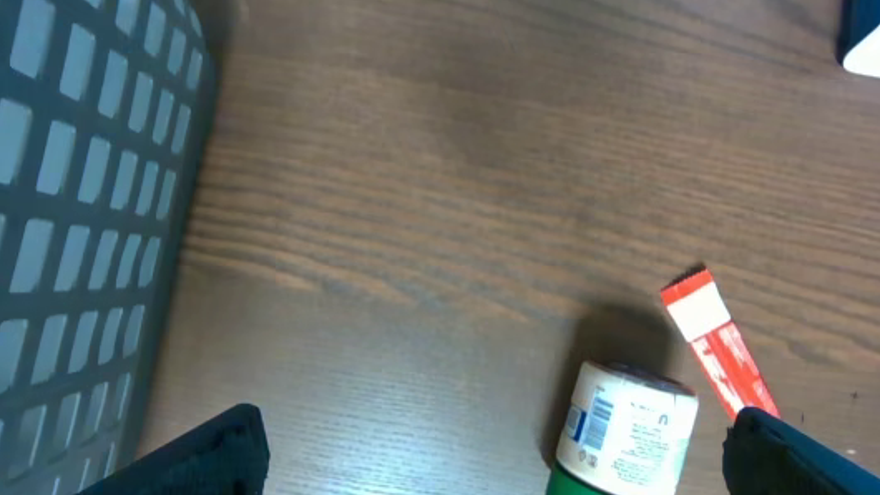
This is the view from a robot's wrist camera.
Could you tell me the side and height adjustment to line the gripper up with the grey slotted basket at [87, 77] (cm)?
15.3 centimeters to the left / 4.1 centimeters up.
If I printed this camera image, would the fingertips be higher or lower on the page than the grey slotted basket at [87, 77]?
Lower.
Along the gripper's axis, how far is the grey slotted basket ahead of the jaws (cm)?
About 13.9 centimeters.
